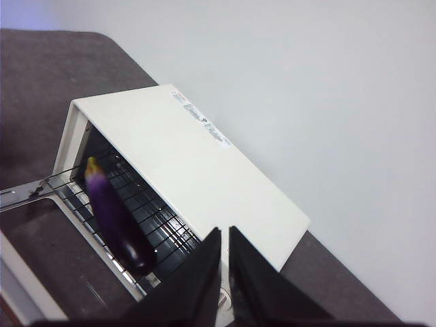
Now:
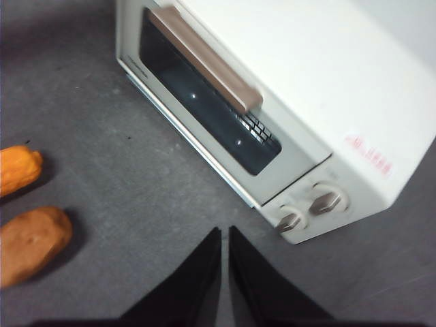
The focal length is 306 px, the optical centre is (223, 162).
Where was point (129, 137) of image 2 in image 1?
[56, 249]
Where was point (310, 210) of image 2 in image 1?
hidden
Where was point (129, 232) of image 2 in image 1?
out of view
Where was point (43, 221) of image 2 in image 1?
out of view
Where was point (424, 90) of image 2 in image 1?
[287, 221]
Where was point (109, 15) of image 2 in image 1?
[55, 142]
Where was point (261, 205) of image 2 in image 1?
hidden
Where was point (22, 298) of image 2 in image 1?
out of view
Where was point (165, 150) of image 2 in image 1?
[88, 261]
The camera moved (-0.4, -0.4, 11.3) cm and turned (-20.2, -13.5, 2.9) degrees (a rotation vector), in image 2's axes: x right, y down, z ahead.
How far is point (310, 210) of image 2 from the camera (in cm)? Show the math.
In image 1: hidden, so can't triangulate
Estimated depth ≈ 30.2 cm
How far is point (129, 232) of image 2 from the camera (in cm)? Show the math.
In image 1: out of view, so can't triangulate
Estimated depth ≈ 37.4 cm
